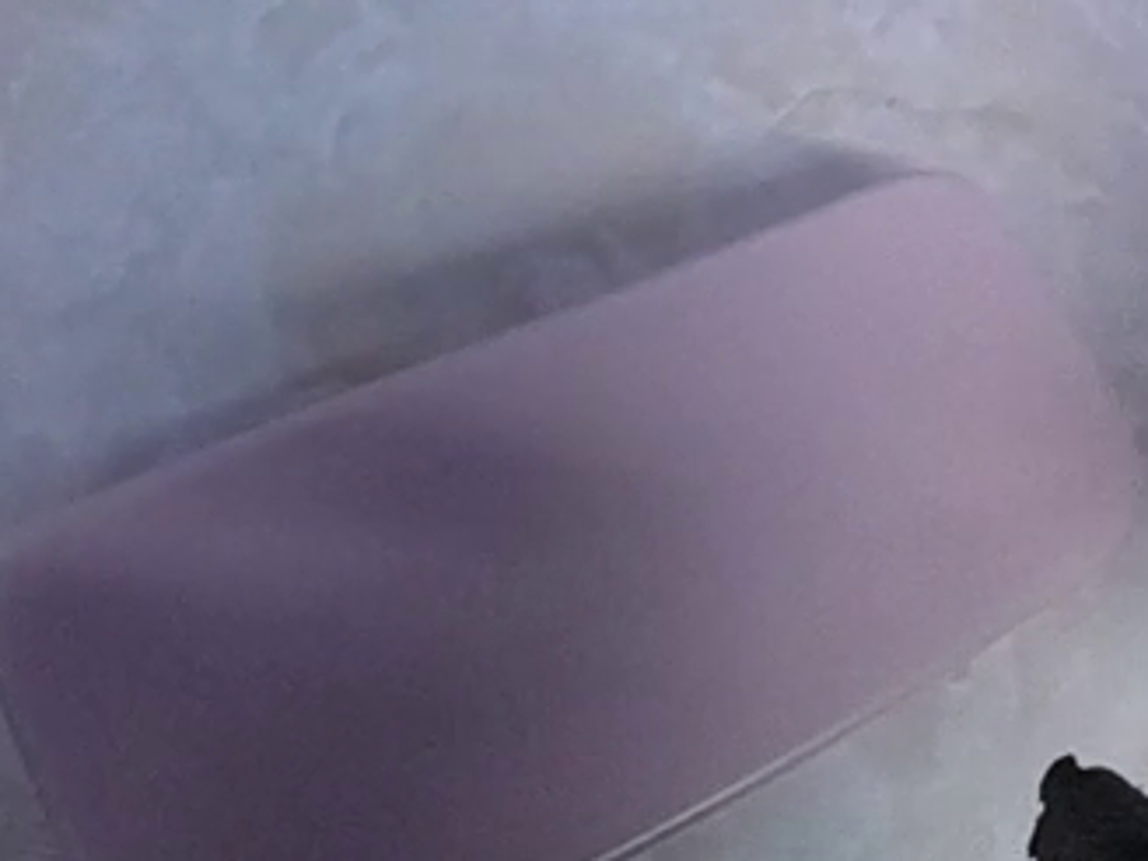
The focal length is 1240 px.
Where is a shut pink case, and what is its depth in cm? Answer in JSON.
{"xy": [565, 607], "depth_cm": 14.7}
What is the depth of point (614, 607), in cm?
14.8
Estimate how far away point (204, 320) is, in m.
0.189
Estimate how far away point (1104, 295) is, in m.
0.222
